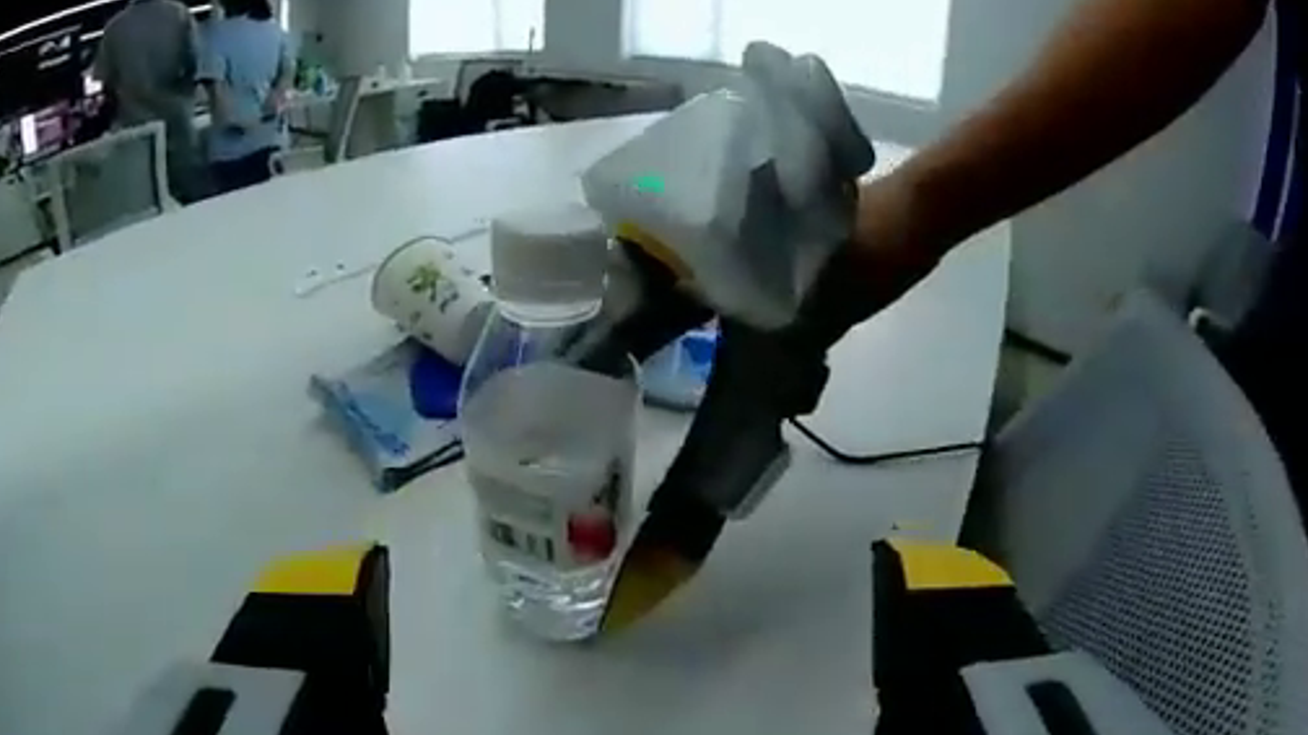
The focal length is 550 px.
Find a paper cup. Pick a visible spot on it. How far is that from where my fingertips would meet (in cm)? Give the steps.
Where the fingertips would meet: pixel (602, 532), depth ≈ 12.4 cm
Paper cup: pixel (426, 297), depth ≈ 34.9 cm
Ahead = object depth − fingertip depth = 34.9 − 12.4 = 22.5 cm
Right of the fingertips ≈ -12.1 cm
Down from the fingertips ≈ -6.5 cm
Distance = √(ahead² + right² + down²) = √(22.5² + (-12.1)² + (-6.5)²) = 26.4 cm
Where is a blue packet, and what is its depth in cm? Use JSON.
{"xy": [380, 419], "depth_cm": 32.7}
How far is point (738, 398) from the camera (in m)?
0.18
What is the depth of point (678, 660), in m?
0.20
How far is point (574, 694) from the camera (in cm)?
18.6
